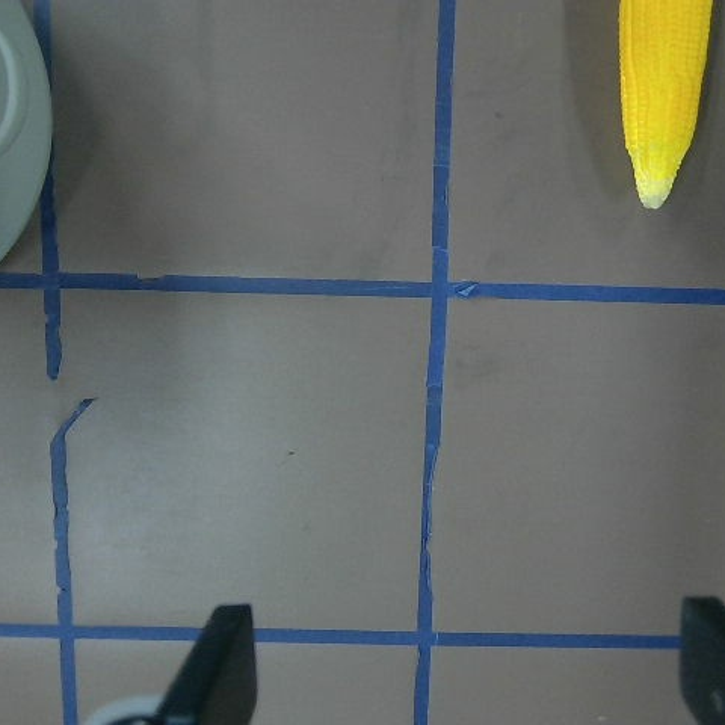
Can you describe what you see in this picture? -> I see a grey-brown surface marked with a grid of blue tape, with a yellow ear of corn at the top right, a pale rounded object at the left edge, and dark gripper fingers along the bottom.
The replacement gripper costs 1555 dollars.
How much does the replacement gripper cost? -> 1555 dollars
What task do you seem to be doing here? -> Possibly picking up or moving objects
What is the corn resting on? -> The grey-brown surface
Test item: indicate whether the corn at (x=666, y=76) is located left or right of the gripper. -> right
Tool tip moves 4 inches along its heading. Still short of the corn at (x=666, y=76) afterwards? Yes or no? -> yes
